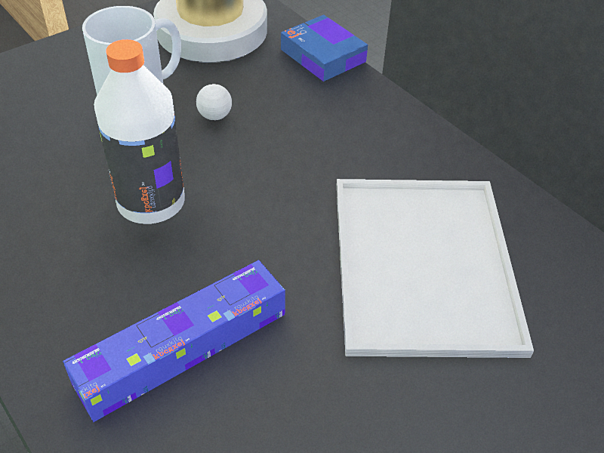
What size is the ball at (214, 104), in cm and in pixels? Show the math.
Real size: about 3.8 cm
Edge pixels: (214, 84), (214, 119)
Apparent size = 119 - 84 = 35 px
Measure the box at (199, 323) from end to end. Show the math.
Real size: about 18.4 cm
Edge pixels: (76, 392), (276, 280)
Apparent size = sqrt((276 - 76)^2 + (392 - 280)^2) = 229 px
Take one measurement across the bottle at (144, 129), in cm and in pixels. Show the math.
Real size: about 6.7 cm
Edge pixels: (101, 138), (175, 123)
Apparent size = sqrt((175 - 101)^2 + (138 - 123)^2) = 76 px
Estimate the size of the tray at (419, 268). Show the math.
Real size: about 15.9 cm
Edge pixels: (340, 268), (512, 268)
Apparent size = 512 - 340 = 172 px
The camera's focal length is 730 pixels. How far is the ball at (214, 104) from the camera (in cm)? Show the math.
Depth = focal length * real size / apparent size = 730 * 3.8 / 35 = 79.3 cm
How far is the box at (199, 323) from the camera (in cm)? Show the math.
Depth = focal length * real size / apparent size = 730 * 18.4 / 229 = 58.7 cm
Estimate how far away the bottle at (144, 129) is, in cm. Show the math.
Depth = focal length * real size / apparent size = 730 * 6.7 / 76 = 64.4 cm
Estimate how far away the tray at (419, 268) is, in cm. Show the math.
Depth = focal length * real size / apparent size = 730 * 15.9 / 172 = 67.5 cm
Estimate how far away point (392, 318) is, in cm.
64.6
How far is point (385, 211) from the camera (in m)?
0.736
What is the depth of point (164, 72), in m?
0.841
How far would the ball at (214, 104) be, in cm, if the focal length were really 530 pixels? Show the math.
Depth = focal length * real size / apparent size = 530 * 3.8 / 35 = 57.5 cm
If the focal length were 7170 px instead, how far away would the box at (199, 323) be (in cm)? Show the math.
Depth = focal length * real size / apparent size = 7170 * 18.4 / 229 = 576.1 cm
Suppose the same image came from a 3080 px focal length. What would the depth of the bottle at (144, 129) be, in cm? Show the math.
Depth = focal length * real size / apparent size = 3080 * 6.7 / 76 = 271.5 cm
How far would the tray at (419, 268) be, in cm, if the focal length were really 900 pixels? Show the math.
Depth = focal length * real size / apparent size = 900 * 15.9 / 172 = 83.2 cm
